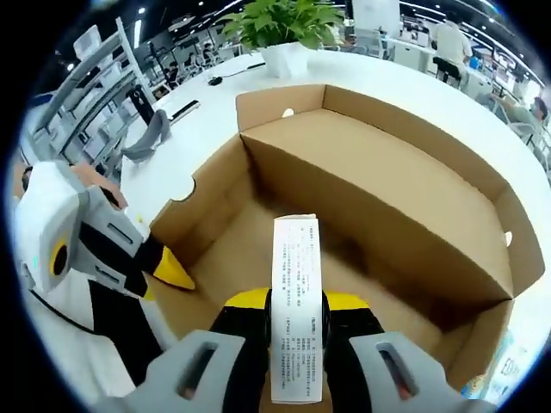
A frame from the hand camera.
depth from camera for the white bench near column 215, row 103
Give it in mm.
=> 457
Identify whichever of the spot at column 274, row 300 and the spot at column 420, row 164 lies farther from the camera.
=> spot at column 420, row 164
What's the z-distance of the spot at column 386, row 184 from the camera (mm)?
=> 112
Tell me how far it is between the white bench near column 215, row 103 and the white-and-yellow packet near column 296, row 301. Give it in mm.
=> 577
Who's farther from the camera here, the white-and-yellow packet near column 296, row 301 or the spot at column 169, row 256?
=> spot at column 169, row 256
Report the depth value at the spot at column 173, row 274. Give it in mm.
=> 126
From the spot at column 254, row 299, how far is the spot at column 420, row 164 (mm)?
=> 186
